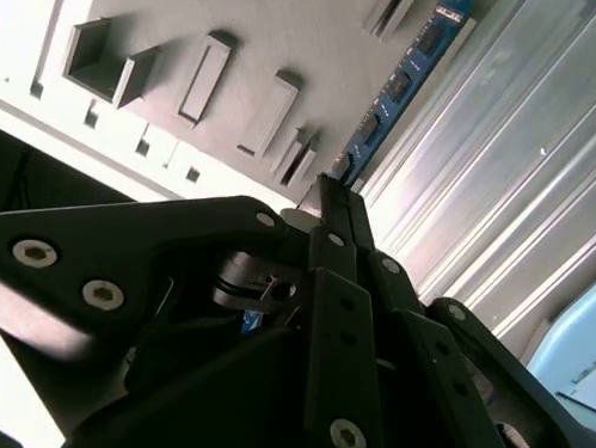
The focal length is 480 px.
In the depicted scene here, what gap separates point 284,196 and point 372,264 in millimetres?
221

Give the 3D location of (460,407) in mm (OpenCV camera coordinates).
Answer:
(28, 32, 80)

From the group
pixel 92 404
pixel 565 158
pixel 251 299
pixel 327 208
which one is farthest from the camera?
pixel 565 158

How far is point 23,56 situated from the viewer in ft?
1.044

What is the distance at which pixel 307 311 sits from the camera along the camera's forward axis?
0.093m

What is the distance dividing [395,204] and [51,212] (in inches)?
11.26

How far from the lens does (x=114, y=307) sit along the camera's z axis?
7.2cm

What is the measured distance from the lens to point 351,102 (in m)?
0.309

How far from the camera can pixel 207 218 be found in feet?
0.343

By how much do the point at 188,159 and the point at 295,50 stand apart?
0.358 feet

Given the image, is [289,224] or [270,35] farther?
[270,35]

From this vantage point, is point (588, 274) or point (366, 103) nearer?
point (366, 103)

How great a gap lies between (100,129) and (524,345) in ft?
1.239

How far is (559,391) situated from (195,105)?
34.8 cm

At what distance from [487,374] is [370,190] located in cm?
23.9

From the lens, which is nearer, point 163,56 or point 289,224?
point 289,224

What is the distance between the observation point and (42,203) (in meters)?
1.260

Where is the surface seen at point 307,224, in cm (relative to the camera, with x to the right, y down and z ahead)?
(0.3, 0.0, 13.6)

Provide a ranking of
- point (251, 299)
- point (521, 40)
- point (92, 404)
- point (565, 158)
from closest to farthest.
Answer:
point (92, 404) → point (251, 299) → point (521, 40) → point (565, 158)

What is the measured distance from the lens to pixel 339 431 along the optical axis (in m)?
0.067

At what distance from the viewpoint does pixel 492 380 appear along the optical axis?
10.9cm

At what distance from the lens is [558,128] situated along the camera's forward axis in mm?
311

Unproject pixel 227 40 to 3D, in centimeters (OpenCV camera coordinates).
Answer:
(-4.3, -11.3, 29.6)
